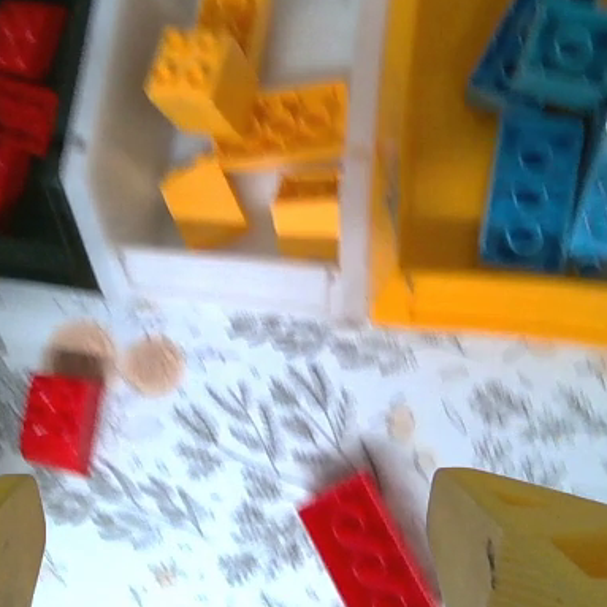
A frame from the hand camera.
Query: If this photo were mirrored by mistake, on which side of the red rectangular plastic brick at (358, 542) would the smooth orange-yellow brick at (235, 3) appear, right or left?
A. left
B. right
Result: B.
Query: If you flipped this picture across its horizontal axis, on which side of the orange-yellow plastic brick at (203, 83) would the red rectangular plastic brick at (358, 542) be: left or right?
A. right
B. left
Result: A.
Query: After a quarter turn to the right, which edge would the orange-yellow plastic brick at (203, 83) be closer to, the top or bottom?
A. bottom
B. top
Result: B.
